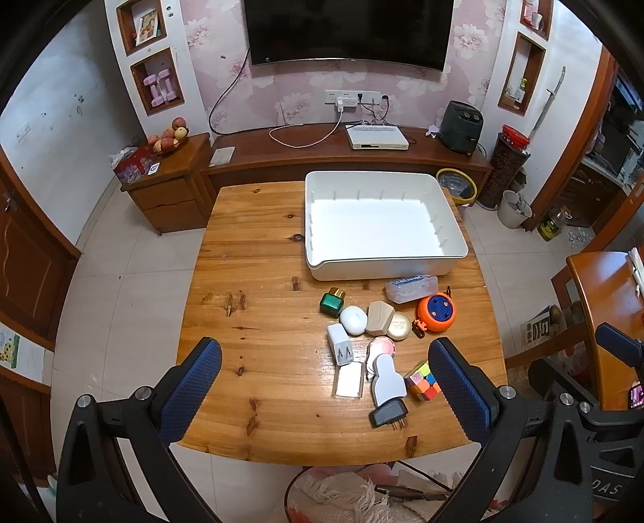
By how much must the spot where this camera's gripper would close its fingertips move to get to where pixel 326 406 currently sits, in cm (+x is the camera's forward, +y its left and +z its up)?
(23.2, -0.6, -19.0)

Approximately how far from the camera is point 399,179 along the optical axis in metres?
0.542

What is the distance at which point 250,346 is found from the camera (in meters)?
0.414

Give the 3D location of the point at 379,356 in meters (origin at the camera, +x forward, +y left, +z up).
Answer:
(0.364, -0.089, -0.137)

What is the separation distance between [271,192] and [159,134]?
1214mm

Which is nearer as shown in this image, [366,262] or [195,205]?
[366,262]

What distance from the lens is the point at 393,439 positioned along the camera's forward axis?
0.328 m

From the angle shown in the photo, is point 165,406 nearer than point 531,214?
Yes

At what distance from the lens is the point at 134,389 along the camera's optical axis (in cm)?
88.9

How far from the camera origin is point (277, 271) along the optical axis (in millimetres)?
492

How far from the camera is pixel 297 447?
32.5 centimetres

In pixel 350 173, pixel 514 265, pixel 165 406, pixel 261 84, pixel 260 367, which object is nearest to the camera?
pixel 165 406

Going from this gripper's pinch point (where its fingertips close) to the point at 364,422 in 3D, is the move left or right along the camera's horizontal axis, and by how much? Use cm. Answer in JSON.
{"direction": "right", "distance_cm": 6.9}

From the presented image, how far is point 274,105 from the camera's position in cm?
122.5

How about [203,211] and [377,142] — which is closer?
[377,142]

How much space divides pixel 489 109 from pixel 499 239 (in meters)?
0.888

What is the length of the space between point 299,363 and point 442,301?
282mm

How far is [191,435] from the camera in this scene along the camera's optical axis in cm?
32.0

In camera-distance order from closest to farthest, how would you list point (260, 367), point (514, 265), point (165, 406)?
point (165, 406) < point (260, 367) < point (514, 265)

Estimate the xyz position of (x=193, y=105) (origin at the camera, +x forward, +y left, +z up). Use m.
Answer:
(1.046, 0.744, 0.940)

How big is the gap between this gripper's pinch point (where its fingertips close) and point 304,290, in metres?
0.342

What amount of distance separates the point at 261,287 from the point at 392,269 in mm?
253

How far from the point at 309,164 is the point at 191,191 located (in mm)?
644

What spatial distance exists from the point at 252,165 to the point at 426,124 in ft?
3.804

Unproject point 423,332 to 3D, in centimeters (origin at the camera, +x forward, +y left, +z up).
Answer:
(41.8, -18.4, -11.7)

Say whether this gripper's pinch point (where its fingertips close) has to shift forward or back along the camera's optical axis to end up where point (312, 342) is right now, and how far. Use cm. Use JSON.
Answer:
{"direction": "forward", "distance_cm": 29.0}

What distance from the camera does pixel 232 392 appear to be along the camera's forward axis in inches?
14.60
